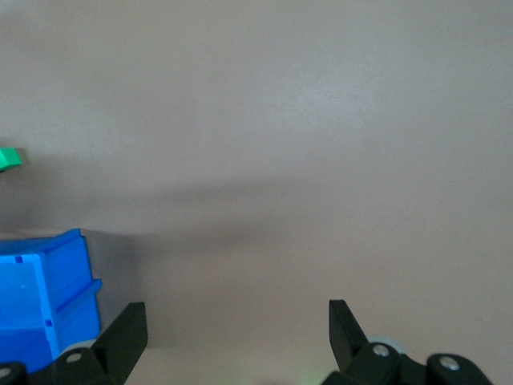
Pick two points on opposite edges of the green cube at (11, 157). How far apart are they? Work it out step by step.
Actual span ~ 4.1 cm
Opposite edges: (11, 147), (11, 168)
Span in the image = 168 - 147 = 21 px
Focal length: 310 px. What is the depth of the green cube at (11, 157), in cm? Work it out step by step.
Depth = focal length * actual span / span in the image = 310 * 4.1 / 21 = 60.5 cm
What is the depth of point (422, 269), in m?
0.612
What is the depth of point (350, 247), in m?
0.614
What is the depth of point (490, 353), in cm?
63.5
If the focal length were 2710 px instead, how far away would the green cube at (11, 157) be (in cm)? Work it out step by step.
Depth = focal length * actual span / span in the image = 2710 * 4.1 / 21 = 529.1 cm
